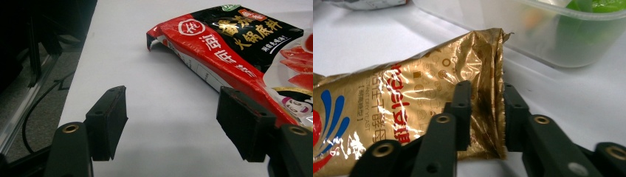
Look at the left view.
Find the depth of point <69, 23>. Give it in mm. ~1202 mm
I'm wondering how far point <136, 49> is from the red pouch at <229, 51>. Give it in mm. ~108 mm
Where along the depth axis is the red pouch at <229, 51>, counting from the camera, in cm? ~15.2 cm
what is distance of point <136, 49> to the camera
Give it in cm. ~20.2 cm
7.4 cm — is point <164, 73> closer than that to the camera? nope
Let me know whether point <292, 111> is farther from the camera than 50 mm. yep
